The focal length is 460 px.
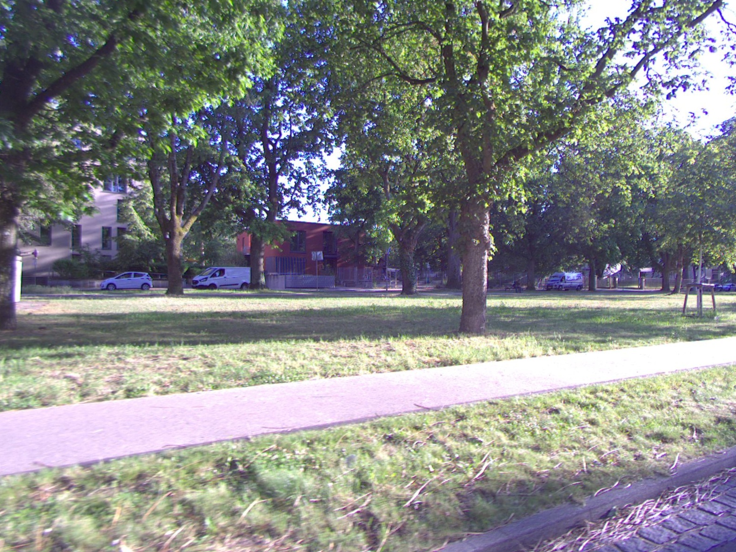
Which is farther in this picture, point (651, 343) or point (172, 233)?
point (172, 233)

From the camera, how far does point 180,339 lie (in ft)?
26.6

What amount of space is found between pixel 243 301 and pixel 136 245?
28.3m

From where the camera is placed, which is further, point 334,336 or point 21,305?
point 21,305

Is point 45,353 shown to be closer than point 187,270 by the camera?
Yes

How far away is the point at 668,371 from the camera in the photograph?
674cm

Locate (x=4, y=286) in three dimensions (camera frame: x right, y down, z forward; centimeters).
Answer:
(-645, 19, 827)

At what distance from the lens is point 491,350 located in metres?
8.09

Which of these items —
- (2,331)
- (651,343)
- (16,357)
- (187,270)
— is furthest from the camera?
(187,270)

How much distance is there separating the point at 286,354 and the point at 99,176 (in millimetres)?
4306

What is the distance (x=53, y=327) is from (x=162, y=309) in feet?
14.7

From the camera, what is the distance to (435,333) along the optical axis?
30.3 feet

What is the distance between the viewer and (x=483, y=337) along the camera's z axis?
896 cm

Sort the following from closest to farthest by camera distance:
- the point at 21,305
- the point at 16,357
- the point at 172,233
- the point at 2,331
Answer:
1. the point at 16,357
2. the point at 2,331
3. the point at 21,305
4. the point at 172,233

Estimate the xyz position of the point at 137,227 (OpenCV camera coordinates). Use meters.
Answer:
(-20.57, -4.17, 41.35)

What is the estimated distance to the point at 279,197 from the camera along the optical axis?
113 ft

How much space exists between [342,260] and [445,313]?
47.2 meters

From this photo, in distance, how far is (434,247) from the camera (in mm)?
57797

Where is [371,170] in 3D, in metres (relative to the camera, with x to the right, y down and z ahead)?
(0.07, -1.83, 8.29)

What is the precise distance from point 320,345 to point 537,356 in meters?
3.70

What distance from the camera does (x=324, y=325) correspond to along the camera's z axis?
432 inches

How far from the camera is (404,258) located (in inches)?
1068

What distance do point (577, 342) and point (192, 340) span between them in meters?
7.41
